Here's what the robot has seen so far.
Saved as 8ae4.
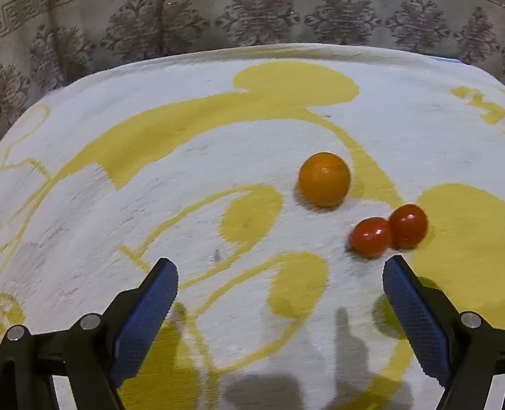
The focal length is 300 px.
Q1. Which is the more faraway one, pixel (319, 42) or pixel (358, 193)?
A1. pixel (319, 42)

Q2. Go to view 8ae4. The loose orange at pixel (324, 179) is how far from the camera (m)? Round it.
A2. 0.20 m

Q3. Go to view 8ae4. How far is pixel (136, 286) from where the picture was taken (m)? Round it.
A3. 0.17 m

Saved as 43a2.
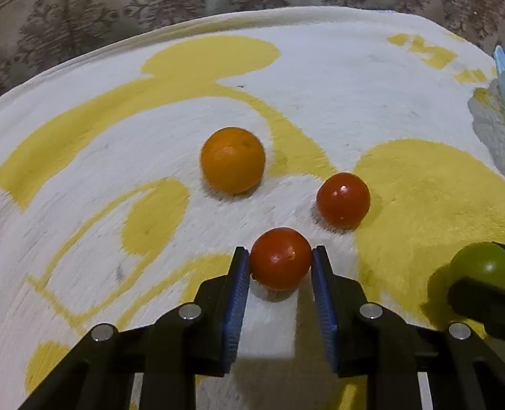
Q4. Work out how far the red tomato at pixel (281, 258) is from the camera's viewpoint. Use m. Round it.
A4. 0.12 m

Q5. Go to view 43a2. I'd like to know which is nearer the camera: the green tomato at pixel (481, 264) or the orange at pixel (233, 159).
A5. the green tomato

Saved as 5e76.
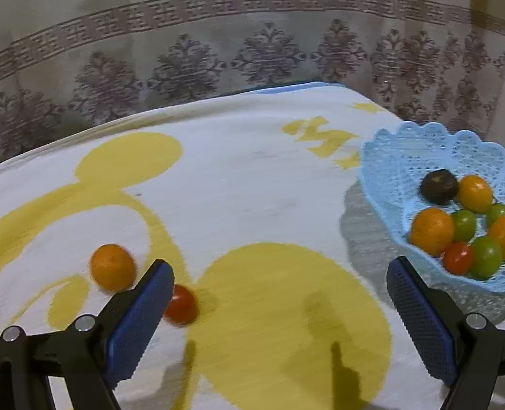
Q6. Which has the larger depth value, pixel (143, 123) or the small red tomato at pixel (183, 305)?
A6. pixel (143, 123)

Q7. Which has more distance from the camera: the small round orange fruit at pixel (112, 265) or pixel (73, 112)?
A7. pixel (73, 112)

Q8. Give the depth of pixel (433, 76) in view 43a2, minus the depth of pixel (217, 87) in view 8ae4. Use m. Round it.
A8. -0.09 m

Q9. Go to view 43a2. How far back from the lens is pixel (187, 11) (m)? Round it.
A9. 0.39 m

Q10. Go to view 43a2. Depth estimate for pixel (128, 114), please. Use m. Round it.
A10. 0.23 m

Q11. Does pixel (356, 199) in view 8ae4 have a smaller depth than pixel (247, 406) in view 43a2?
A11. no

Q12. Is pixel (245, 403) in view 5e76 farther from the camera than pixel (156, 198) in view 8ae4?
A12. no

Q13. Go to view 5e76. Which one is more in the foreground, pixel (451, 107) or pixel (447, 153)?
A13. pixel (447, 153)

